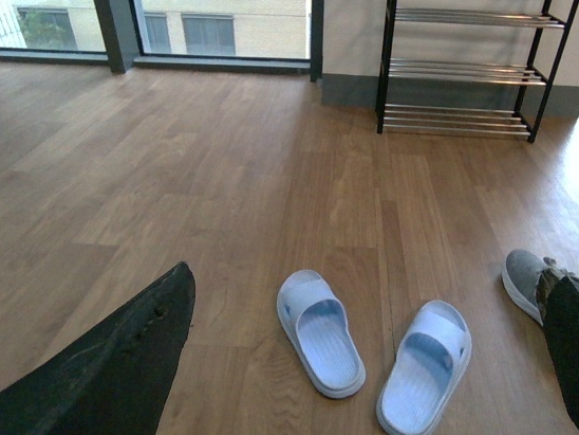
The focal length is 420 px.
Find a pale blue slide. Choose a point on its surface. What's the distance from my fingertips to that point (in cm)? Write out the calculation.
Where the fingertips would meet: pixel (361, 278), depth ≈ 10.2 cm
Pale blue slide: pixel (314, 320), depth ≈ 66.3 cm
Forward = object depth - fingertip depth = 66.3 - 10.2 = 56.1 cm
Right of the fingertips ≈ -2.4 cm
Down from the fingertips ≈ 18.4 cm
Distance = √(forward² + right² + down²) = √(56.1² + (-2.4)² + 18.4²) = 59.1 cm
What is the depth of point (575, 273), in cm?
80.7
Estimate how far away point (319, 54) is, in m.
1.705
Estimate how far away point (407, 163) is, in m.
1.162
